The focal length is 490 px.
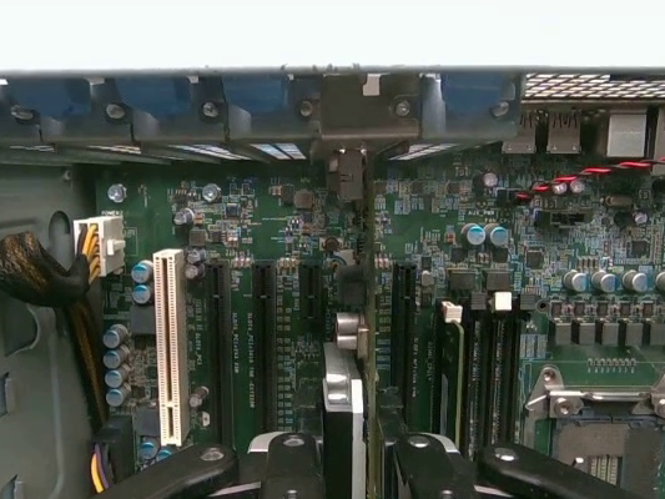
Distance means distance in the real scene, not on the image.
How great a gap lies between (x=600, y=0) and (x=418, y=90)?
44 millimetres

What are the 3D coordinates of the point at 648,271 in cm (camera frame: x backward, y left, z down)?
(-21.9, -13.9, 1.0)

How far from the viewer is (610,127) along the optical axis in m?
0.18

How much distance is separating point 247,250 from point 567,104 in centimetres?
14.0

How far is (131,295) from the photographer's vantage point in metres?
0.22

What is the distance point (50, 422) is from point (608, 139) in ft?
0.80

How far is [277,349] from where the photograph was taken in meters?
0.22

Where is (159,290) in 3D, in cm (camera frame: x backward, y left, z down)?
(-20.6, 7.3, 1.7)

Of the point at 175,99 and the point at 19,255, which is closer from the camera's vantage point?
the point at 175,99

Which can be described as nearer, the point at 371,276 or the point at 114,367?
the point at 371,276

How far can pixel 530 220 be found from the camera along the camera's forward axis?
0.22 meters

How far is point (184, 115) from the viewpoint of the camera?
102 millimetres

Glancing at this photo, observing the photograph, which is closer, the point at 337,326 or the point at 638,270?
the point at 337,326

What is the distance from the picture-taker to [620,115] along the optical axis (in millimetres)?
183

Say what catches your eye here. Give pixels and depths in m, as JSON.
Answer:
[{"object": "processor socket", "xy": [601, 419], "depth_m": 0.226}, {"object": "green motherboard", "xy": [258, 262], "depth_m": 0.216}, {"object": "gpu", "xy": [344, 399], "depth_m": 0.147}]

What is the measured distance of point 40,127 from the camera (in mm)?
103

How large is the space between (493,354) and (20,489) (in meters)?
0.20

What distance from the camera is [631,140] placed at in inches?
7.26
